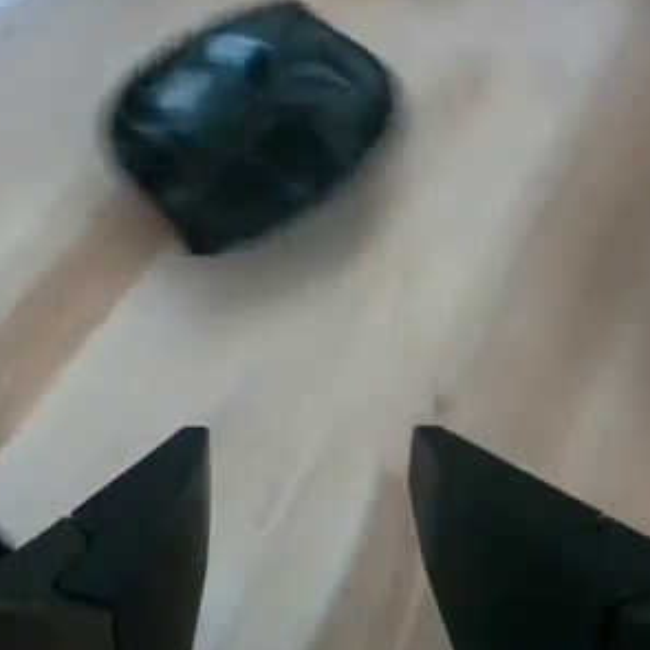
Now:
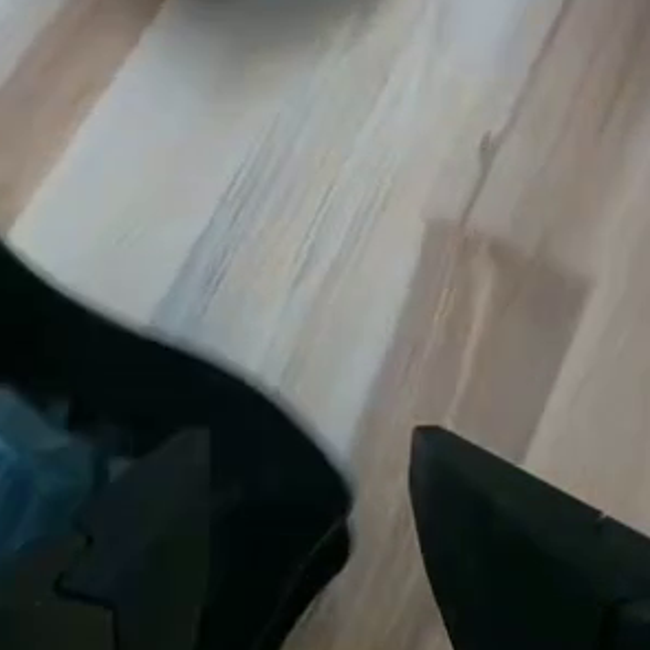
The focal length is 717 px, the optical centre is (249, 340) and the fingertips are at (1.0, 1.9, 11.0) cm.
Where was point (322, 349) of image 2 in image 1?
[272, 599]
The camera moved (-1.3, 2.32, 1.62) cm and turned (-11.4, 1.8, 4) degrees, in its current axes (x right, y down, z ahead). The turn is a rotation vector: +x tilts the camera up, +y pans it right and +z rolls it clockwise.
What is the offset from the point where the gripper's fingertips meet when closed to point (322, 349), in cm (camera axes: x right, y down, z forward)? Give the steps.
In image 1: (272, 599)
Lens distortion: small
Corrected for the turn = (272, 599) rotated by (11.4, -1.8, -4) degrees = (261, 445)
Shift in y = 445 − 349 = 96 px
Pixels from centre = 445 − 340 = 105 px
Depth = (focal length × move down − pixels from centre × move ahead) / shift = (717 × 2.32 − 105 × 1.62) / 96 = (1663.44 − 170.1) / 96 = 1493.34 / 96 = 15.6 cm
Right of the camera = (x − centre x) × depth / focal length = (322 − 249) × 15.6 / 717 = 1.6 cm
Down from the camera = (y − centre y) × depth / focal length = (349 − 340) × 15.6 / 717 = 0.2 cm
Offset = (right, down, depth) − fingertips = (1.6, 0.2, 15.6) − (1.0, 1.9, 11.0) = (0.6, -1.7, 4.6) cm
Is that point where the fingertips would close? no
